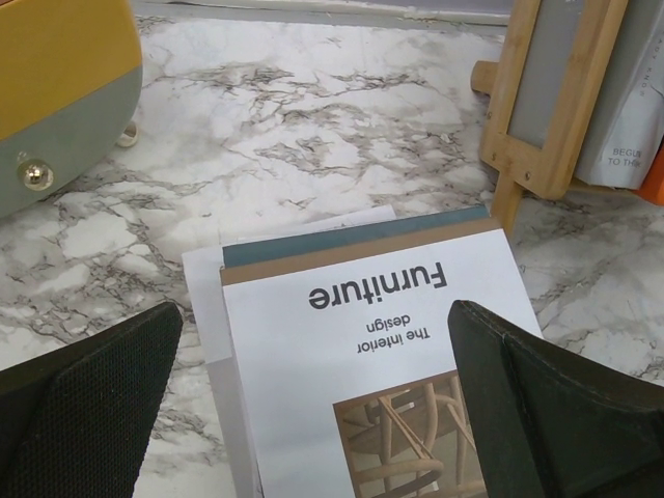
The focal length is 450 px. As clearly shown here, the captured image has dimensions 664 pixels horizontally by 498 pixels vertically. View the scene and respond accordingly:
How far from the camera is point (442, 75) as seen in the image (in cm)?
49.2

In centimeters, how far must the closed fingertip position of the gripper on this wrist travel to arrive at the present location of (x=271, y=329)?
7.4

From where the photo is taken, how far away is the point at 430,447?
21.0 centimetres

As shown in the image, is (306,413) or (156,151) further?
(156,151)

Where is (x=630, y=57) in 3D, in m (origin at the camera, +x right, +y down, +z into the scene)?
(0.185, -0.119, 0.275)

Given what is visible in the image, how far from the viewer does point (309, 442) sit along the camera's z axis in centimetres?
20.4

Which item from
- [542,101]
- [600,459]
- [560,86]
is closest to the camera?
[600,459]

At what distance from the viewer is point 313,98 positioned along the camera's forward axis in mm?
460

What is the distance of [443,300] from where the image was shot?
0.233 m

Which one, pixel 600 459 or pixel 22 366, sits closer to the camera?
pixel 600 459

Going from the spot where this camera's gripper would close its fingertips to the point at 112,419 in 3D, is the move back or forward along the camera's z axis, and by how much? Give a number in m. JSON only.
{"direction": "back", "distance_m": 0.047}

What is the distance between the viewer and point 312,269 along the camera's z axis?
0.229 m

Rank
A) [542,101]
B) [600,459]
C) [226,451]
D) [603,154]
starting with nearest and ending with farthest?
[600,459] → [603,154] → [226,451] → [542,101]

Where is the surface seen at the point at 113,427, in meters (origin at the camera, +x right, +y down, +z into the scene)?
(-0.050, 0.041, 0.103)

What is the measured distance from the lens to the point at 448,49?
19.94 inches

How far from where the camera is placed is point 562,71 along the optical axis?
0.337 meters

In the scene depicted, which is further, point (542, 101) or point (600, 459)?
point (542, 101)

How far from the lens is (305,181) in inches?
16.73

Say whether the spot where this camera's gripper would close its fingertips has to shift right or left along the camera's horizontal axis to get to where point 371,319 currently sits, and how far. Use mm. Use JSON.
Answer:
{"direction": "right", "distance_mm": 26}

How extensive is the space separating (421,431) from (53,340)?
0.295 metres

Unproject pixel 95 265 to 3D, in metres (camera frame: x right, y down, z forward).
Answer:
(-0.197, 0.014, 0.374)

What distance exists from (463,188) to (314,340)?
284 millimetres

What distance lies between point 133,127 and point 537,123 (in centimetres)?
35.6

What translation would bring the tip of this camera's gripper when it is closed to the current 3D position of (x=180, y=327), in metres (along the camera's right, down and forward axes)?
(-0.045, 0.006, 0.001)

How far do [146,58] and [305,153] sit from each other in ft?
0.624

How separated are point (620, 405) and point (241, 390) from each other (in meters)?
0.177

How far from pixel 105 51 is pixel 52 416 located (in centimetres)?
29.6
